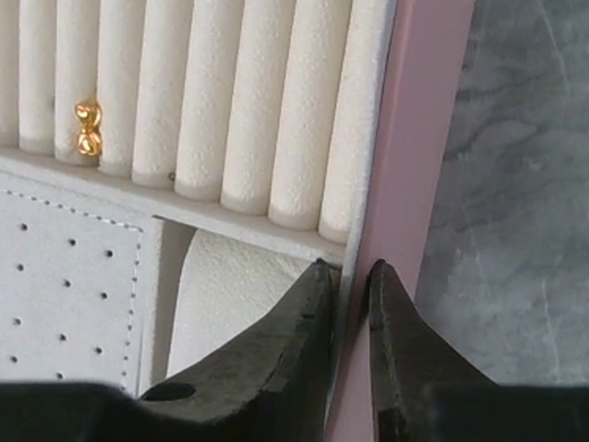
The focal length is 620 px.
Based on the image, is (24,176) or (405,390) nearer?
(405,390)

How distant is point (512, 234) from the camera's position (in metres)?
0.198

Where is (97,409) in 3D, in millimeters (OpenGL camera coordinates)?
(-11, -11, -37)

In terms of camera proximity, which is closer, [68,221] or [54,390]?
[54,390]

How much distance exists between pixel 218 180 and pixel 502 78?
9.6 centimetres

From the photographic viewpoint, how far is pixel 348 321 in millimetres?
138

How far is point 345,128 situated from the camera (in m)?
0.140

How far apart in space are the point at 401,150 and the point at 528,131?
6.8cm

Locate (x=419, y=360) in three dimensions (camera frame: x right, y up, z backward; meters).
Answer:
(0.017, -0.019, -0.086)

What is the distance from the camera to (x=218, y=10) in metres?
0.146

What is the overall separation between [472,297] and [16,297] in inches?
5.57

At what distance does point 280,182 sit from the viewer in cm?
14.9

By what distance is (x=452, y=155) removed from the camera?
0.660 feet

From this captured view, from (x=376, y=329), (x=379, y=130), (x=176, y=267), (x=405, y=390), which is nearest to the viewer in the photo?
(x=405, y=390)

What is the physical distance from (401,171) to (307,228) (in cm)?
2.6

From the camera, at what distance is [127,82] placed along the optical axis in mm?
163

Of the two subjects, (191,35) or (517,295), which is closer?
(191,35)

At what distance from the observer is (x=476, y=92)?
0.193 metres

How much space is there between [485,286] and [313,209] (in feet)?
0.289

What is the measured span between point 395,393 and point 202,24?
0.348 feet

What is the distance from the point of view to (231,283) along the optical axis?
6.21 inches

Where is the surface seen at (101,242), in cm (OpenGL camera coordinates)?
(-5.0, -0.5, -17.0)

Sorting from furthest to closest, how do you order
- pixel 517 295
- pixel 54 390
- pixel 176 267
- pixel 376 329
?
pixel 517 295 → pixel 176 267 → pixel 376 329 → pixel 54 390
